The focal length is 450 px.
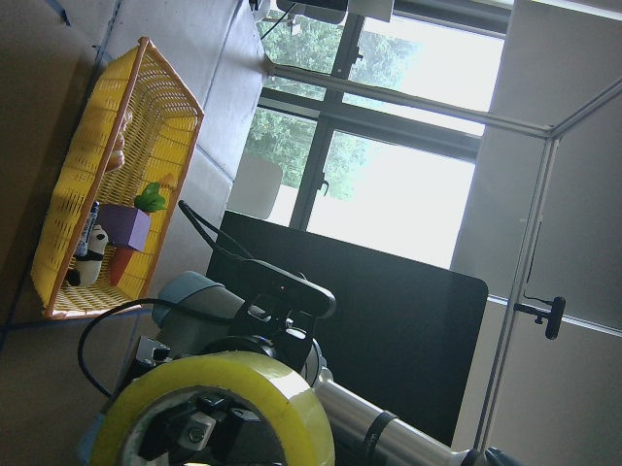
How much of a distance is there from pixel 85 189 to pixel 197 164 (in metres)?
0.518

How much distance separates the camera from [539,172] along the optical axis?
4.448 ft

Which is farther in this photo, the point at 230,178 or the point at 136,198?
the point at 230,178

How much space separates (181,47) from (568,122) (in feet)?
3.479

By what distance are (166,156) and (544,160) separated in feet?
3.593

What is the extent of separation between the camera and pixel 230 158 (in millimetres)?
1323

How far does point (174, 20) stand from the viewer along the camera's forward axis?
799 mm

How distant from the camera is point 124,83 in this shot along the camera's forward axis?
60.4 centimetres

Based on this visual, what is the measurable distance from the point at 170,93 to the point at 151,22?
0.112 m

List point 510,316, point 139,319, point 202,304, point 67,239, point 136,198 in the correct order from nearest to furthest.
point 202,304 < point 67,239 < point 136,198 < point 139,319 < point 510,316

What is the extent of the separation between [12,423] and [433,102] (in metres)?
1.289

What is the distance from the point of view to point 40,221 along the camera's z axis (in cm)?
59.4

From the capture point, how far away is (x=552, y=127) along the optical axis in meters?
1.358

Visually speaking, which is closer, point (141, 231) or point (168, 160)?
point (141, 231)

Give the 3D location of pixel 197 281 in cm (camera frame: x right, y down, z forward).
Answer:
(-13.4, 5.3, 53.1)

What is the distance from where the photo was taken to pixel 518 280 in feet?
4.301

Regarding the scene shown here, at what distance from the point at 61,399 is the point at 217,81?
2.426 feet

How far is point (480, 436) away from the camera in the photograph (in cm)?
127.2

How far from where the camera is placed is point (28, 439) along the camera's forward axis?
2.257 feet

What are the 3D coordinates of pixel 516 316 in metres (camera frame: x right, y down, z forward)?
(0.591, 0.232, 1.303)

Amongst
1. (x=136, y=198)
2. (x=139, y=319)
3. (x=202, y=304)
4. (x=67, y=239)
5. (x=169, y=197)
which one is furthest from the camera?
(x=139, y=319)

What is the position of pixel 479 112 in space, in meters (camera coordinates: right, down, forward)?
(0.514, -0.379, 1.383)

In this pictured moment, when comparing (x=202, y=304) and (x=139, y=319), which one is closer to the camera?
(x=202, y=304)
